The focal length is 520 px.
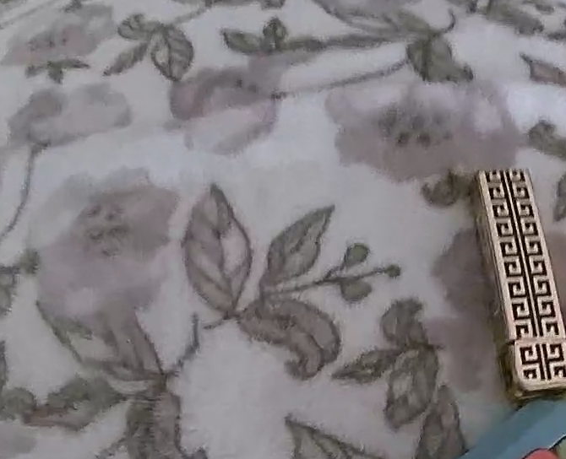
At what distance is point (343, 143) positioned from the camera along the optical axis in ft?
0.660

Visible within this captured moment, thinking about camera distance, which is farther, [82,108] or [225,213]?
[82,108]

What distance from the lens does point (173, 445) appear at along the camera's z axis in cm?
15.6

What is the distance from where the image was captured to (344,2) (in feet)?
0.802

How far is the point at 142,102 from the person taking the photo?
225 millimetres

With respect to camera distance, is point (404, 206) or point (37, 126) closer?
point (404, 206)

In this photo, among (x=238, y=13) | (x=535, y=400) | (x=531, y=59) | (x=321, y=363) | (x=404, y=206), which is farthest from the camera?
(x=238, y=13)

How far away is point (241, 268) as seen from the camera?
0.181 meters

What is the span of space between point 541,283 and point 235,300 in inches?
4.03

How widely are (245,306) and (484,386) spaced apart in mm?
84

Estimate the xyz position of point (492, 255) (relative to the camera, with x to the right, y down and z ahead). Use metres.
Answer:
(0.068, 0.007, 0.160)

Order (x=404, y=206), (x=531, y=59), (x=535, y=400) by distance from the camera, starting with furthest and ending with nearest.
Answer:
(x=531, y=59) → (x=404, y=206) → (x=535, y=400)

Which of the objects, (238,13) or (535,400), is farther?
(238,13)

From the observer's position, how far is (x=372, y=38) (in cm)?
22.9

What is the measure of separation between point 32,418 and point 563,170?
0.223m

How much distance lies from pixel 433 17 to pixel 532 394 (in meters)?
0.184

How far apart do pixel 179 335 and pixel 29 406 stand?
0.213 ft

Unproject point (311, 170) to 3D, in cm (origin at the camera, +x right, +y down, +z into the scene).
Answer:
(1.0, -2.3, 19.7)

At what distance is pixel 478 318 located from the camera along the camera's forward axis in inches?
6.44

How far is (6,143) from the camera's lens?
0.748 ft

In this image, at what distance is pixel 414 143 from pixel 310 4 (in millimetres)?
102

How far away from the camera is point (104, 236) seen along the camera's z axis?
19.4cm

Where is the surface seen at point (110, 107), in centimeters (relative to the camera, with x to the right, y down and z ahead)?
(-8.0, -5.8, 22.7)
